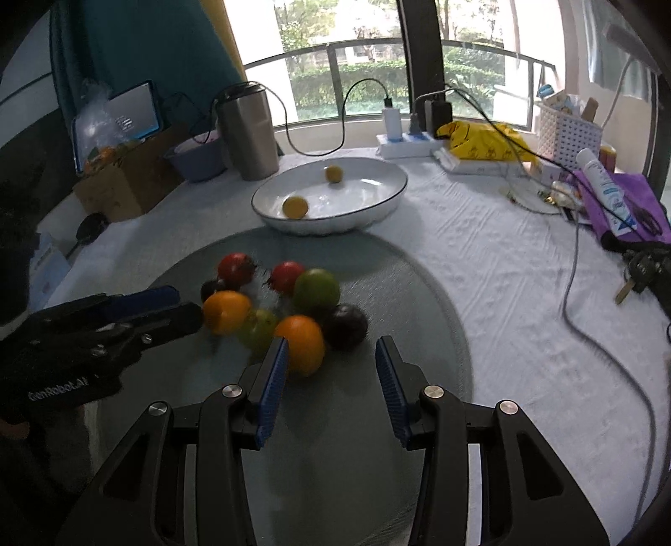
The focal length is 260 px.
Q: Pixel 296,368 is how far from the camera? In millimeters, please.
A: Roughly 134 mm
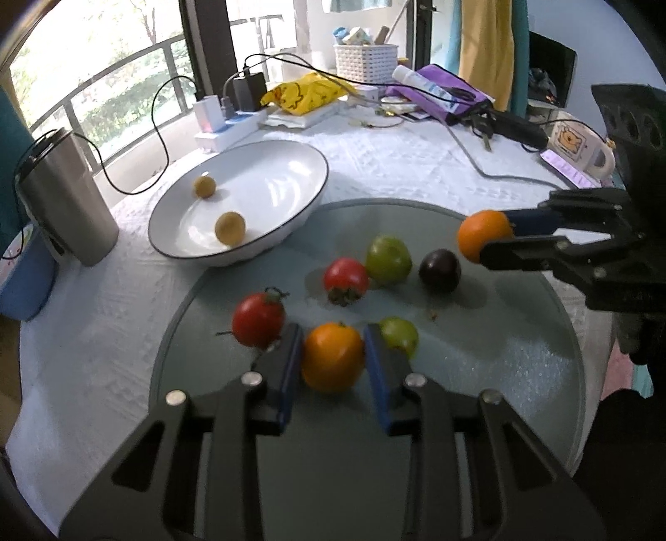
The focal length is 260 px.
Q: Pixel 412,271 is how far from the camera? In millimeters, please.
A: Roughly 174 mm
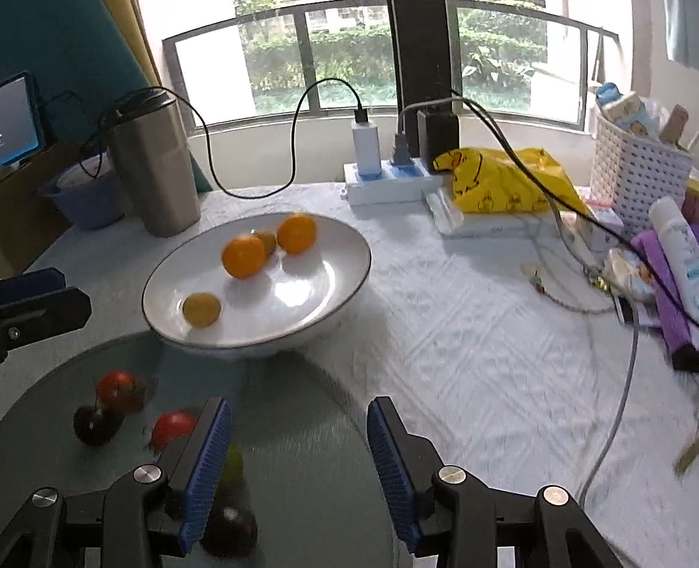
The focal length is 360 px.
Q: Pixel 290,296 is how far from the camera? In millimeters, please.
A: Roughly 272 mm
